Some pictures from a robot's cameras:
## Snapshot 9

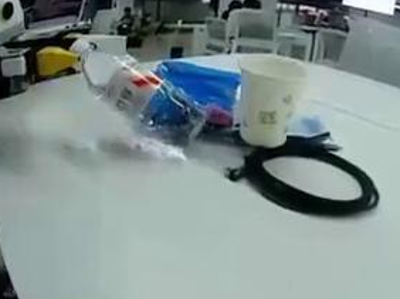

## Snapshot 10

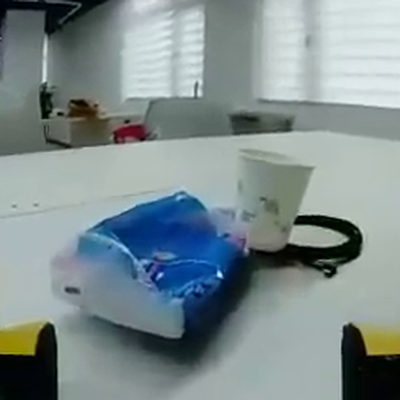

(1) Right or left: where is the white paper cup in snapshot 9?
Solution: right
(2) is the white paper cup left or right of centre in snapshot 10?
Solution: right
